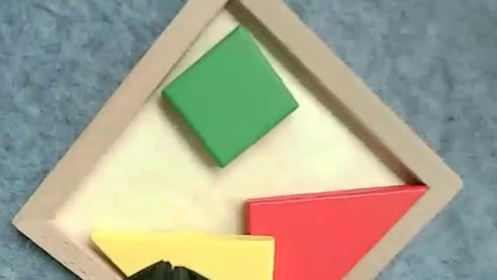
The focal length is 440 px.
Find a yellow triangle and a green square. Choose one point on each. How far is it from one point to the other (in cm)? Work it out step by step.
Yellow triangle: pixel (210, 258), depth ≈ 16.2 cm
Green square: pixel (229, 96), depth ≈ 15.5 cm
Offset across the image ≈ 5.8 cm
Depth offset = 16.2 - 15.5 = 0.7 cm
Distance = sqrt(offset across the image^2 + depth offset^2) = sqrt(5.8^2 + 0.7^2) = 5.8 cm
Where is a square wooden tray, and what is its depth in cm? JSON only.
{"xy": [72, 175], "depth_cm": 16.6}
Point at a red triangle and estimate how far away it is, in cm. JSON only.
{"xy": [328, 236], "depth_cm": 16.8}
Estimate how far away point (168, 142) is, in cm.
16.5
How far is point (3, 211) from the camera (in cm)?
17.0
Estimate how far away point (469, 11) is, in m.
0.163
